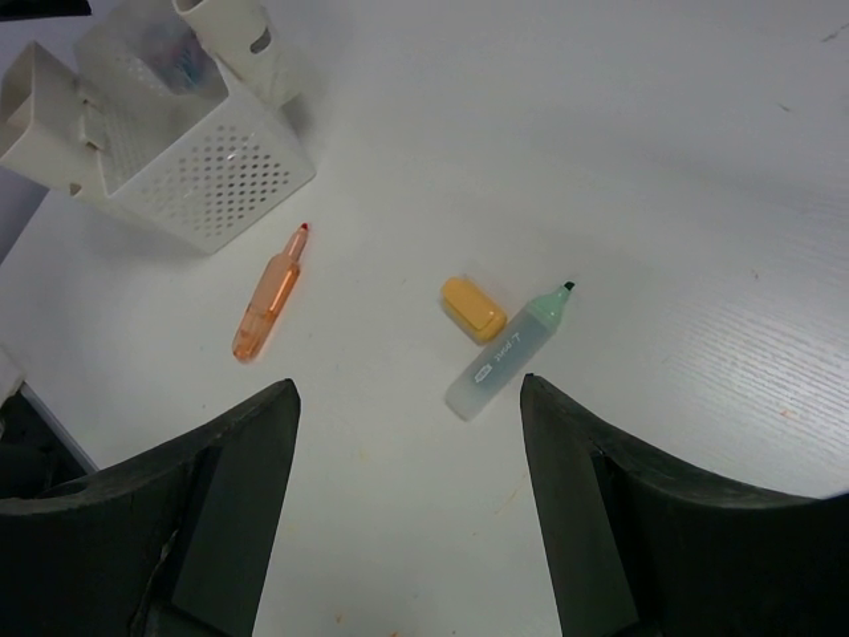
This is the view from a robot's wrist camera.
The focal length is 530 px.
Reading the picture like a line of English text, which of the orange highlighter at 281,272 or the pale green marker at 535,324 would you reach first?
the orange highlighter
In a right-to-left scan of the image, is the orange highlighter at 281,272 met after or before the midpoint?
after
